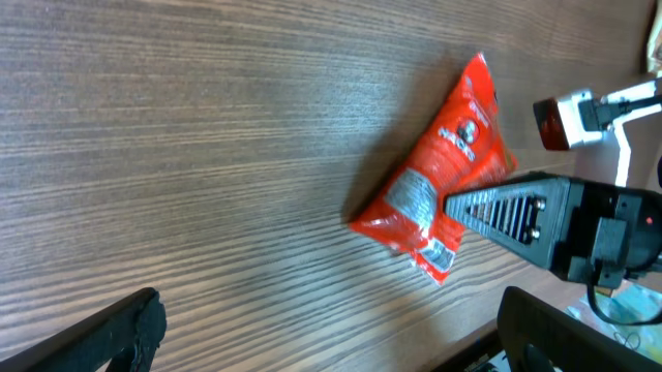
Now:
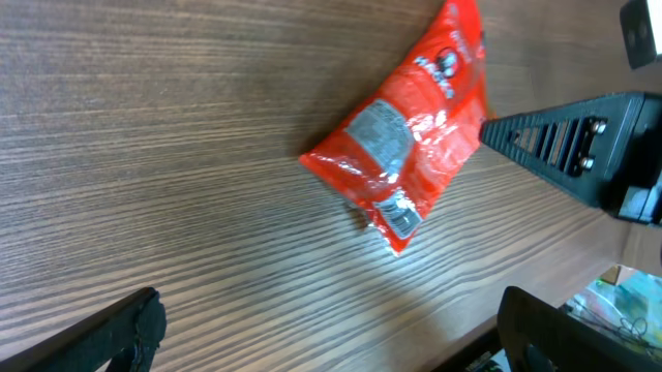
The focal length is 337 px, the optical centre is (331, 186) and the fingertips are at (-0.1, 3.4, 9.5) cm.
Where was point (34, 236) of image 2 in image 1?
[83, 219]
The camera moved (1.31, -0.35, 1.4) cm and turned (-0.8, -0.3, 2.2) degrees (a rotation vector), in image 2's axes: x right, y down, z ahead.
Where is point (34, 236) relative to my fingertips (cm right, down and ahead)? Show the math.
Match in image 1: (83, 219)
Lens distortion: small
With the camera's turn undone = (83, 219) rotated by (0.8, 0.3, -2.2) degrees = (87, 224)
Parallax in x = 87 - 34 = 53 px
Pixels from centre = 87 - 331 = -244 px
Depth = (focal length * move right - pixels from centre * move ahead) / parallax = (337 * 1.31 - (-244) * 1.4) / 53 = (441.47 - (-341.6)) / 53 = 783.07 / 53 = 14.8 cm
Right of the camera ~ -13.2 cm
Down from the camera ~ 2.2 cm
Offset = (right, down, depth) - fingertips = (-13.2, 2.2, 14.8) - (-0.1, 3.4, 9.5) = (-13.1, -1.2, 5.3) cm
Would the fingertips close on that exact spot? no
